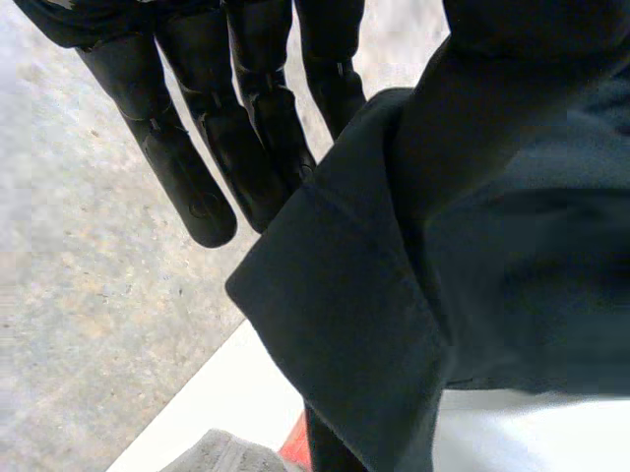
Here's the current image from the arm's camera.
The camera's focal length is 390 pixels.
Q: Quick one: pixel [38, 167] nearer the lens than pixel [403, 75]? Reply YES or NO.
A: YES
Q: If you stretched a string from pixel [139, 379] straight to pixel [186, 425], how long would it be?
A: approximately 10.8 centimetres
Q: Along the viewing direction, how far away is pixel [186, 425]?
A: approximately 46.4 centimetres
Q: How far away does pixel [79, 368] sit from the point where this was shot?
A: approximately 49.0 centimetres
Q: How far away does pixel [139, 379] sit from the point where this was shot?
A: approximately 52.2 centimetres
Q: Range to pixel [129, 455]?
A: approximately 50.2 centimetres
